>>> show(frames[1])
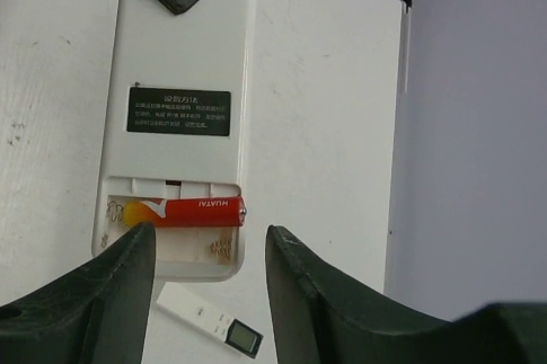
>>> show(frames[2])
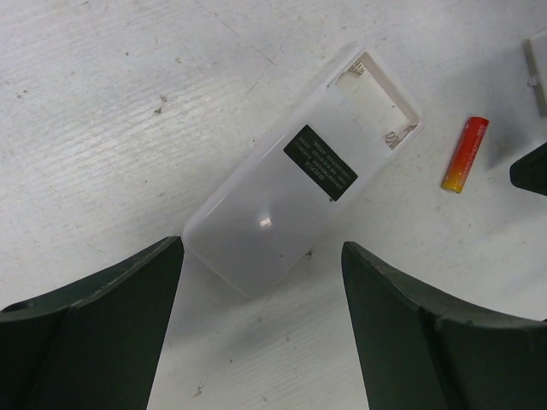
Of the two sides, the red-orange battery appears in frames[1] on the left.
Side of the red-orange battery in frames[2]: right.
